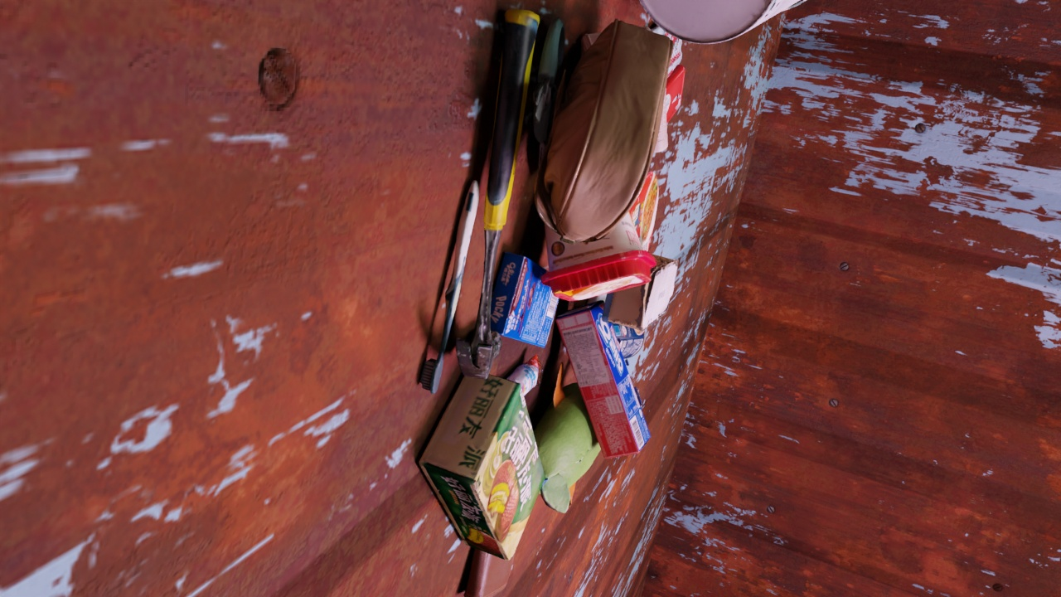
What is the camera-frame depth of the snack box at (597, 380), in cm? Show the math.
Edges: (579, 308), (631, 454)
Real size across the view: about 20.8 cm
Apparent size = sqrt((631 - 579)^2 + (454 - 308)^2) = 155 px
Focal length: about 760 px
Depth = focal length * real size / apparent size = 760 * 20.8 / 155 = 102.0 cm
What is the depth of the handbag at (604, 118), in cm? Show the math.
Edges: (632, 24), (576, 241)
Real size across the view: about 20.7 cm
Apparent size = sqrt((632 - 576)^2 + (241 - 24)^2) = 224 px
Depth = focal length * real size / apparent size = 760 * 20.7 / 224 = 70.2 cm
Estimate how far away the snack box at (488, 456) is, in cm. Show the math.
Edges: (490, 376), (490, 554)
Real size across the view: about 19.3 cm
Apparent size = 554 - 376 = 178 px
Depth = focal length * real size / apparent size = 760 * 19.3 / 178 = 82.4 cm
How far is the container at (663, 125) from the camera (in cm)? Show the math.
Edges: (585, 33), (667, 149)
Real size across the view: about 15.4 cm
Apparent size = sqrt((667 - 585)^2 + (149 - 33)^2) = 142 px
Depth = focal length * real size / apparent size = 760 * 15.4 / 142 = 82.4 cm
